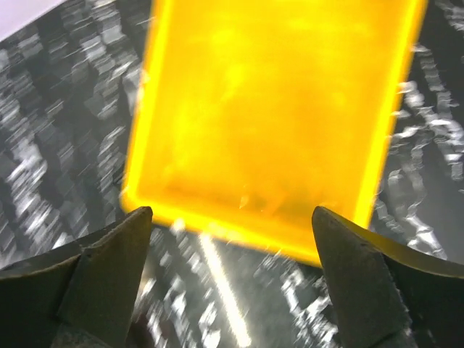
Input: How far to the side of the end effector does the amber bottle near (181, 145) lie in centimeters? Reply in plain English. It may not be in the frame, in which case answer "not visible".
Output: not visible
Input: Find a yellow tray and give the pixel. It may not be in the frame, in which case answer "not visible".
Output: (268, 94)
